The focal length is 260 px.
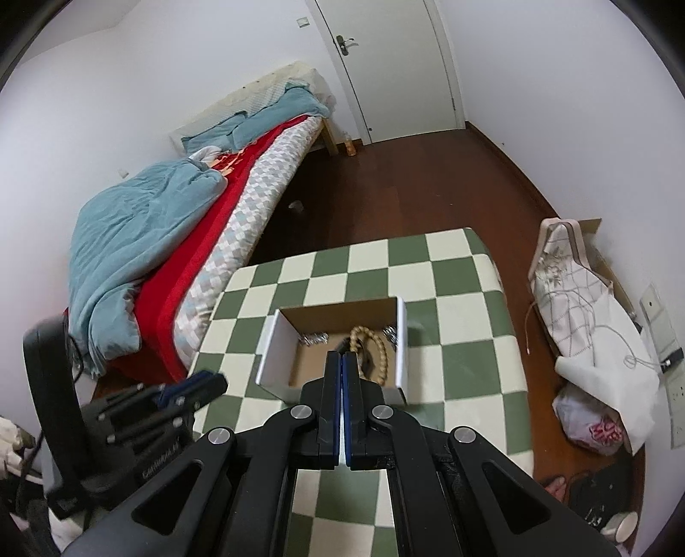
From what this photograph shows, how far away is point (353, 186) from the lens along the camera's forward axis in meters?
1.637

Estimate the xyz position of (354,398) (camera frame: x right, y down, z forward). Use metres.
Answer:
(0.005, 0.038, 0.088)

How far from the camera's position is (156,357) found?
0.574 metres

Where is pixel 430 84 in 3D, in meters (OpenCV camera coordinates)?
(0.722, -1.668, 1.551)

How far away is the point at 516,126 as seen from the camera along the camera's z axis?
3.122ft

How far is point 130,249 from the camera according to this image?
64.6 centimetres

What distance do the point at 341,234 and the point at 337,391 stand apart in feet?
4.225

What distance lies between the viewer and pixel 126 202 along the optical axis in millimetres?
870

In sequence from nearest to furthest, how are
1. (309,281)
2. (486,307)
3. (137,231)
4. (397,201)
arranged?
(486,307)
(309,281)
(137,231)
(397,201)

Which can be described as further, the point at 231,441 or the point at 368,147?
the point at 368,147

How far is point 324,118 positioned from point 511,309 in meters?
1.766

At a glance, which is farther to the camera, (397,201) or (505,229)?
(397,201)

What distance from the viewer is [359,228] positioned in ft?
4.340

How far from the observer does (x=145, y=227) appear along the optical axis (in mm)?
739

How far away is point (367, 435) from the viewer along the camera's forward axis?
0.240 feet

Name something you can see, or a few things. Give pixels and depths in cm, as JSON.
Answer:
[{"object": "open cardboard box", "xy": [274, 352], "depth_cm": 35.5}, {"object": "bed", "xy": [179, 239], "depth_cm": 74.0}]

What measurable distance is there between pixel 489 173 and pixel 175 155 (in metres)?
2.870

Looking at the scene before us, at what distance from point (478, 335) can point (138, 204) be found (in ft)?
4.295
